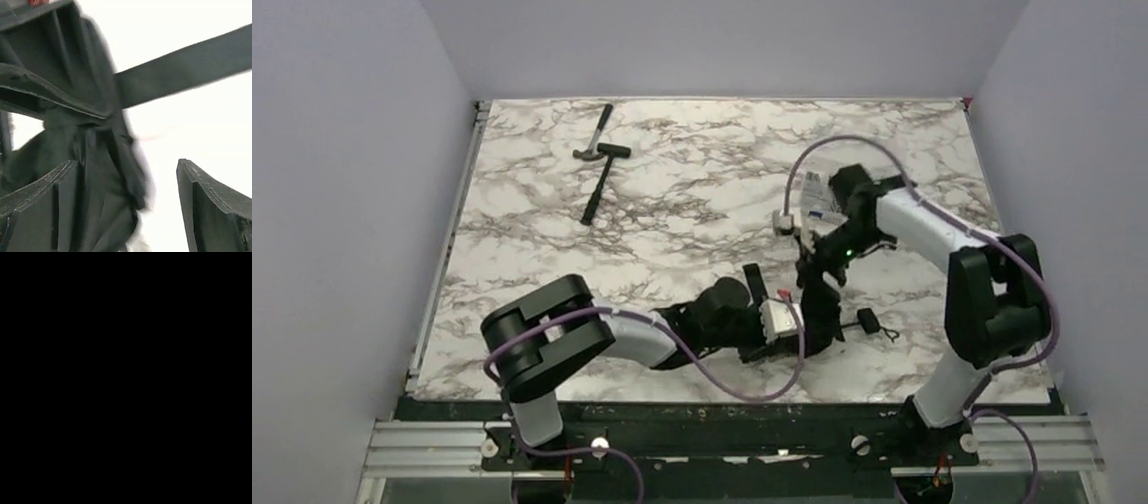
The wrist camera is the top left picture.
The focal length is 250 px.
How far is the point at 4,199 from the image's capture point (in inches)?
3.54

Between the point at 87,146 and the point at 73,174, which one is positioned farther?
the point at 87,146

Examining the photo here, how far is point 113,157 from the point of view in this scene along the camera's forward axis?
0.197 metres

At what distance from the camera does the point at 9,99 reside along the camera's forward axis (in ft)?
0.522

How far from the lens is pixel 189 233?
0.114m

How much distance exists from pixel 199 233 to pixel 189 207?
0.020 m

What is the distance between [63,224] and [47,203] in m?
0.022

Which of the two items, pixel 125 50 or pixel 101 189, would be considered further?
pixel 125 50

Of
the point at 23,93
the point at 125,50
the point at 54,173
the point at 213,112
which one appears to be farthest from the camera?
the point at 125,50

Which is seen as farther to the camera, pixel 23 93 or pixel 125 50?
pixel 125 50

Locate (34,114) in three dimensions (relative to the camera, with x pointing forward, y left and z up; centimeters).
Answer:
(17.8, 6.3, 0.8)

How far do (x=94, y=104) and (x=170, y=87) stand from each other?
0.060m

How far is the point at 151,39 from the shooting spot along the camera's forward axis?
0.653ft

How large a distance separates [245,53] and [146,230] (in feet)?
0.541

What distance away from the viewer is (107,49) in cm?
21.5

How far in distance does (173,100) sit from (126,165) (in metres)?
0.063

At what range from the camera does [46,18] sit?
14.9 centimetres

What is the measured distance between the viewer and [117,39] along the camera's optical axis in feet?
0.694

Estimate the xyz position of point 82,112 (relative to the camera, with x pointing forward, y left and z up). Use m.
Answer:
(0.178, 0.030, 0.009)

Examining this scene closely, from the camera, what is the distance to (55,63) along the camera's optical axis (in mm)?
160

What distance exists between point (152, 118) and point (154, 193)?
2.49 inches

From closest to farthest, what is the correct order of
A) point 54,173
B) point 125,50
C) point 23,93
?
point 54,173 < point 23,93 < point 125,50

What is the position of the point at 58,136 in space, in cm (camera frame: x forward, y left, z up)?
(18.3, 4.9, -0.8)
